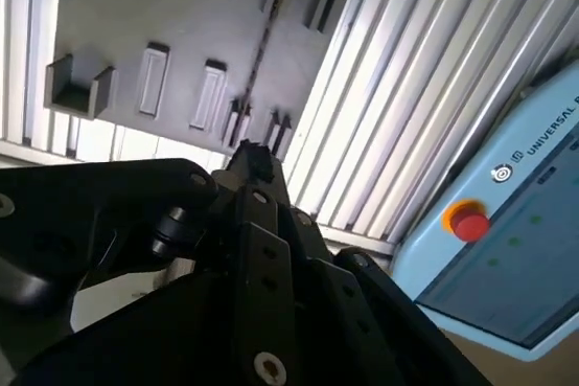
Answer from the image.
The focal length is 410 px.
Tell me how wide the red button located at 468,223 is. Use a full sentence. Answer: The red button located at 468,223 has a width of 3.0 cm.
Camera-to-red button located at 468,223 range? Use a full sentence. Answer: By my estimate, the red button located at 468,223 is 35.3 cm from the camera.
